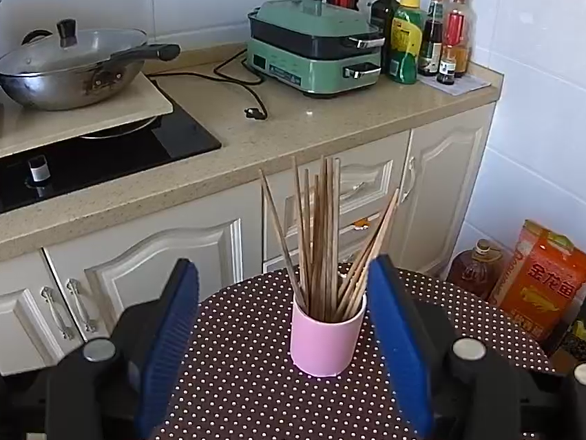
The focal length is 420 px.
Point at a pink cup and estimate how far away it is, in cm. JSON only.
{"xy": [320, 348], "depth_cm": 43.5}
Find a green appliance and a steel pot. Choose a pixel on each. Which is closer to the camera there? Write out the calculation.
Green appliance: pixel (317, 46), depth: about 90.7 cm
Steel pot: pixel (79, 67), depth: about 63.4 cm
Comparison: 63.4 < 90.7
Closer: steel pot
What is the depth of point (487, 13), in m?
1.090
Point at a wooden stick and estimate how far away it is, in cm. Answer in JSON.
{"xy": [297, 295], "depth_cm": 45.1}
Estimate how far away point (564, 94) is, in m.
0.949
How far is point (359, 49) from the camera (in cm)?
93.6
